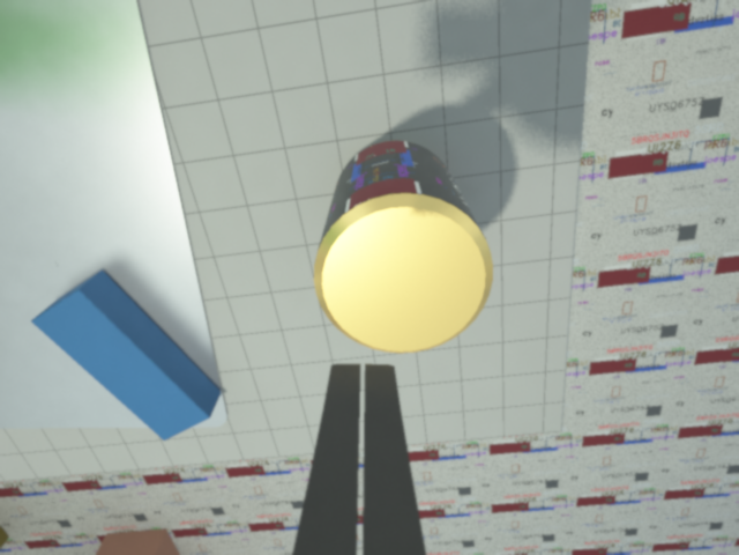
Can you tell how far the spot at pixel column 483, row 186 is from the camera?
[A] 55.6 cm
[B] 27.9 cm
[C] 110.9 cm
[B]
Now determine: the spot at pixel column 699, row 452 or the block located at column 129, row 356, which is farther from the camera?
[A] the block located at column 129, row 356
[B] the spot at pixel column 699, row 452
[B]
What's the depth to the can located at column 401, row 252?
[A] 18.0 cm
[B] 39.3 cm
[A]
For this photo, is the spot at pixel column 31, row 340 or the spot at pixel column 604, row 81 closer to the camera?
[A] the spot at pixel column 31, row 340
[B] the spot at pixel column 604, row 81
[A]
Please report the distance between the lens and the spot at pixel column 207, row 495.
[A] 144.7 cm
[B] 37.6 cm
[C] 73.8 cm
[A]
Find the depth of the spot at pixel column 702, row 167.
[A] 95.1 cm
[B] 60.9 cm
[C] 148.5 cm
[A]
